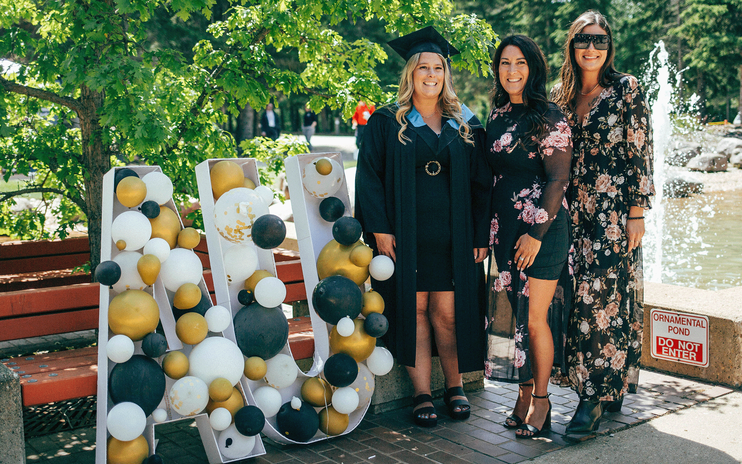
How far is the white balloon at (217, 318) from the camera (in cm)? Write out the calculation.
Opposite edges: (204, 318), (231, 318)
Real size ≈ 13.3 cm
Size in the image = 231 − 204 = 27 px
Focal length ≈ 660 px
Distance from the camera = focal length × real size ÷ size in the image = 660 × 13.3 ÷ 27 = 325.1 cm
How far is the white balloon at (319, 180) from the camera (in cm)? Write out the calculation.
Opposite edges: (302, 177), (344, 177)
Real size ≈ 23.6 cm
Size in the image = 344 − 302 = 42 px
Distance from the camera = focal length × real size ÷ size in the image = 660 × 23.6 ÷ 42 = 370.9 cm
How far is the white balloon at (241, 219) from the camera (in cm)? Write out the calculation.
Opposite edges: (241, 187), (241, 242)
Real size ≈ 28.3 cm
Size in the image = 242 − 187 = 55 px
Distance from the camera = focal length × real size ÷ size in the image = 660 × 28.3 ÷ 55 = 339.6 cm
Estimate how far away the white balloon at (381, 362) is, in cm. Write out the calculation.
Opposite edges: (388, 350), (372, 373)
Real size ≈ 15.6 cm
Size in the image = √((388 − 372)² + (373 − 350)²) = 28 px
Distance from the camera = focal length × real size ÷ size in the image = 660 × 15.6 ÷ 28 = 367.7 cm
